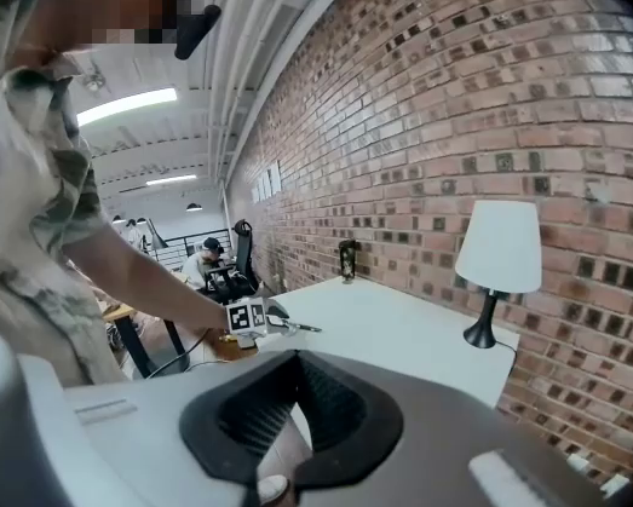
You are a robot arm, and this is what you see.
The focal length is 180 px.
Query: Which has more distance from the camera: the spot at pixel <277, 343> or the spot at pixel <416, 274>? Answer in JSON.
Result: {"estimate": "spot at pixel <416, 274>"}
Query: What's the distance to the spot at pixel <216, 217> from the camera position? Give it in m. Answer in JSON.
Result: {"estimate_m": 4.098}
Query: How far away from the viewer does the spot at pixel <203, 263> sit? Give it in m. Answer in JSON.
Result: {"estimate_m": 1.823}
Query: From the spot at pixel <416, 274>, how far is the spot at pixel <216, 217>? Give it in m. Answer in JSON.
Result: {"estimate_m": 4.583}
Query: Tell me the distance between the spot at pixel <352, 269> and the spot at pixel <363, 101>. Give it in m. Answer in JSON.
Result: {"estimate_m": 0.768}
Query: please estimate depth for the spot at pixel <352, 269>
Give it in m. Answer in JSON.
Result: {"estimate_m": 0.893}
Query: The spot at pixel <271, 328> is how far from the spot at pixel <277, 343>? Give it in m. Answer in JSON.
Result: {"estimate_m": 0.063}
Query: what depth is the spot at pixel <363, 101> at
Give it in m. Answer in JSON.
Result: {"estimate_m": 0.660}
